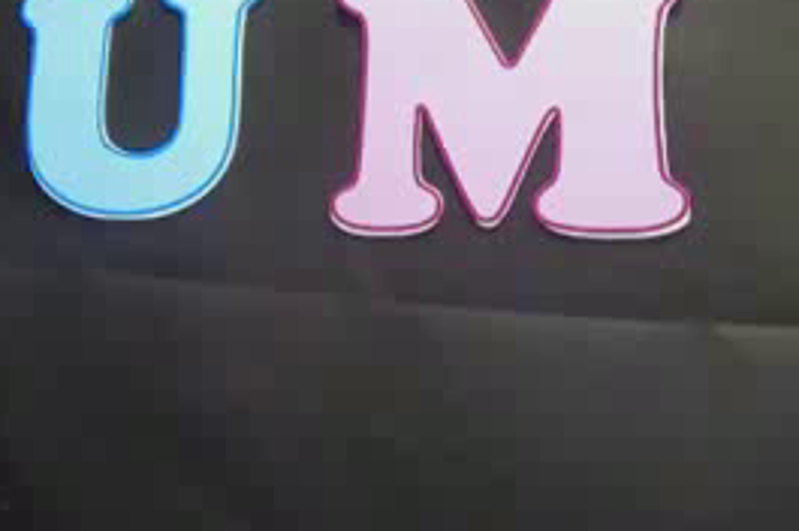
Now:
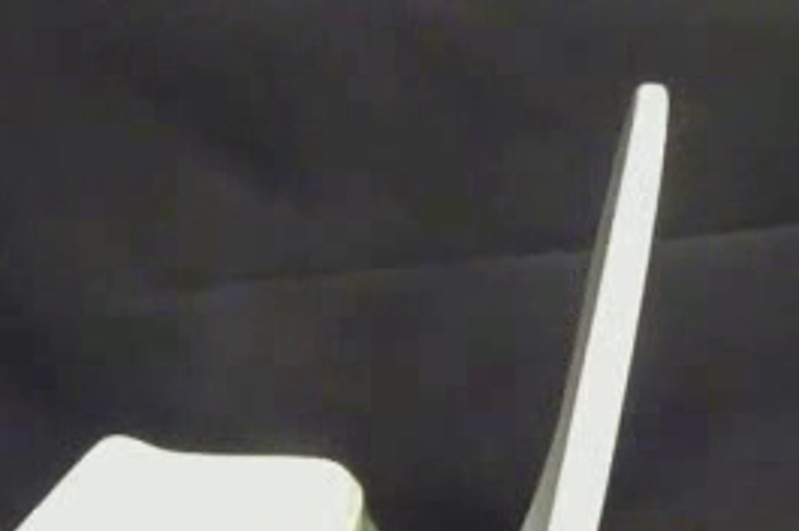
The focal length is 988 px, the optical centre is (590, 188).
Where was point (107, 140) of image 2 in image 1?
[126, 453]
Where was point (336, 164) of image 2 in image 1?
[288, 521]
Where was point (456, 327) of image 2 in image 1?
out of view
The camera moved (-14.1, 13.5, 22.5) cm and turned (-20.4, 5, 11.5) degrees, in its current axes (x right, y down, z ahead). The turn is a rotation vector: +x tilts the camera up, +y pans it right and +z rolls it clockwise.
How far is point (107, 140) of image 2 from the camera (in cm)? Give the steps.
Match in image 1: (126, 453)
Lens distortion: too large to triangulate
Depth by eye ~ 76.1 cm
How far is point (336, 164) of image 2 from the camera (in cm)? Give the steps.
Match in image 1: (288, 521)
Lens distortion: too large to triangulate
Depth by eye ~ 76.9 cm
